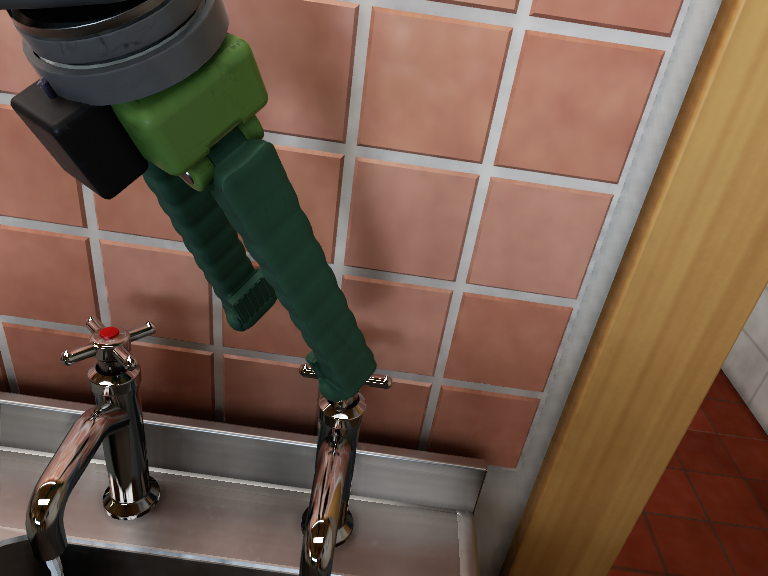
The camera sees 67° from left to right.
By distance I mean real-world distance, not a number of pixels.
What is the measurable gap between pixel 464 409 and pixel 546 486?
11.6 centimetres

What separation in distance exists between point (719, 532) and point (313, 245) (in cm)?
190.2

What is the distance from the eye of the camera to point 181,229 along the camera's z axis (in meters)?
0.33

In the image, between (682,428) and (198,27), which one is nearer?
(198,27)

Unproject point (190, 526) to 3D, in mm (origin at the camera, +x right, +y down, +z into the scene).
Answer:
(-171, 211, 515)

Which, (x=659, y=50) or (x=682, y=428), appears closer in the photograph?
(x=659, y=50)

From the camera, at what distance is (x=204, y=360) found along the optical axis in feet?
1.73

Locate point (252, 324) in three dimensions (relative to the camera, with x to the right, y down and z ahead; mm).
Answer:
(-94, 26, 416)

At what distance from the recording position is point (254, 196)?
239 mm

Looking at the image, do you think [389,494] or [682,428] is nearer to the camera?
[682,428]

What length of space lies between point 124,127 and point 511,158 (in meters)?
0.28

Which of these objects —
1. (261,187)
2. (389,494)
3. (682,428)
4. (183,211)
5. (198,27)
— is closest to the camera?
(198,27)

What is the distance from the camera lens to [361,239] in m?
0.46

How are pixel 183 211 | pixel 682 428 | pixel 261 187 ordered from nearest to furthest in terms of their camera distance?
pixel 261 187, pixel 183 211, pixel 682 428

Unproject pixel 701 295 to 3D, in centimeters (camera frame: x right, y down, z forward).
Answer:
(24.2, 0.6, 44.4)

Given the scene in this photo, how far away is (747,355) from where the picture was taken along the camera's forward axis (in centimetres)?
228.9

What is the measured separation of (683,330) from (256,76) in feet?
1.28

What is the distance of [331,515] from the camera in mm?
386

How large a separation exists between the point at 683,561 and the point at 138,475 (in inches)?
64.04

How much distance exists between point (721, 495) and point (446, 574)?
1.71 metres

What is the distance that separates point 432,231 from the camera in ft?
1.47

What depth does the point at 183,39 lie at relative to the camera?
188 mm

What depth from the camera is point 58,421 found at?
0.54 meters
